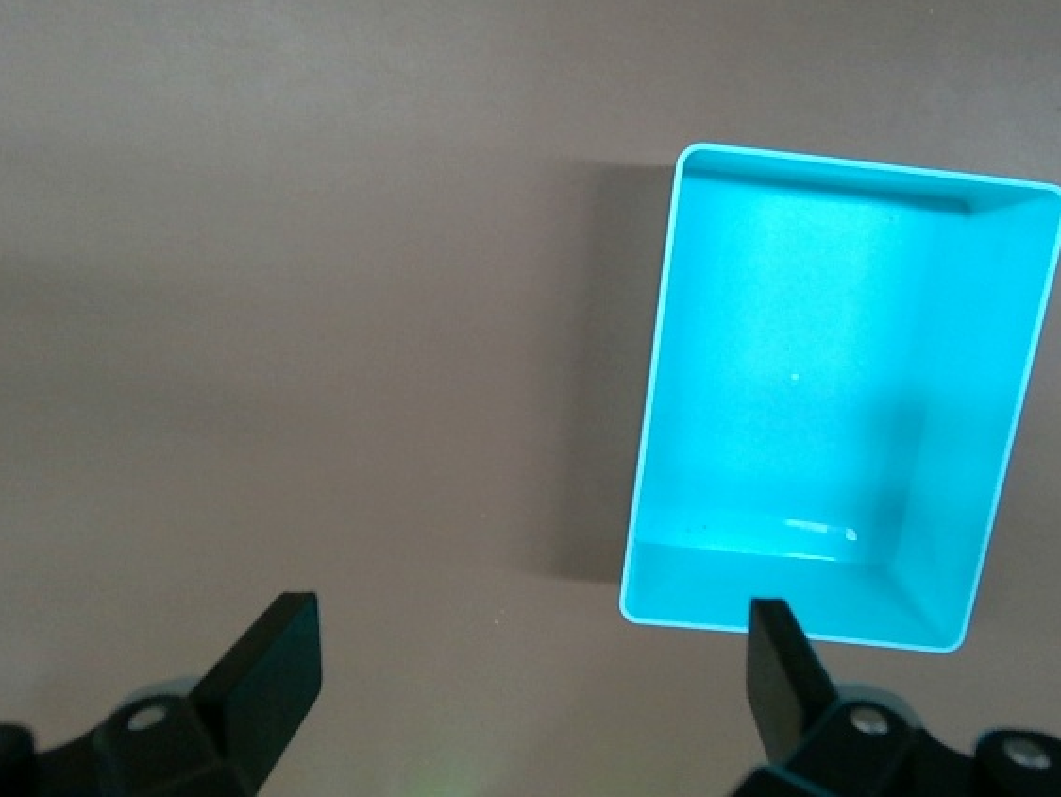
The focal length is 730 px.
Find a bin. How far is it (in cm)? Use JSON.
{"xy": [839, 401], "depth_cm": 56.9}
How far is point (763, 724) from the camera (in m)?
0.136
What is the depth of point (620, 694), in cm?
62.7
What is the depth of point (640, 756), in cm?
64.0
